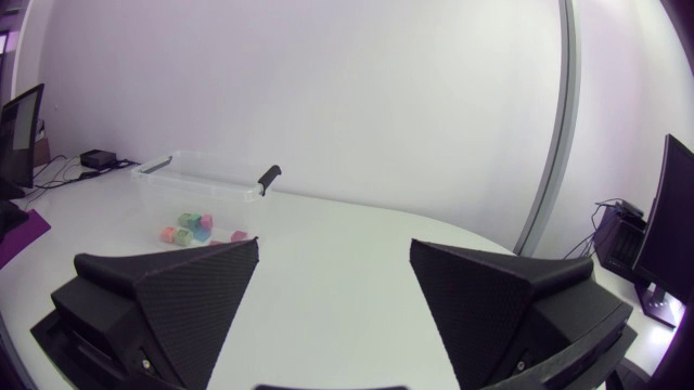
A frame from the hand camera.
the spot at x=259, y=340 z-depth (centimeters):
29
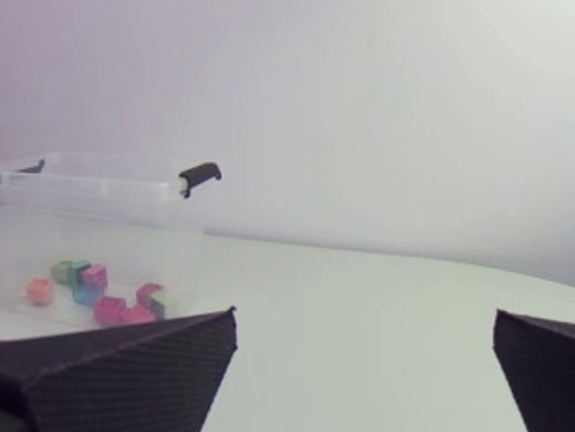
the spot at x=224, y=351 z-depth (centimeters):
10
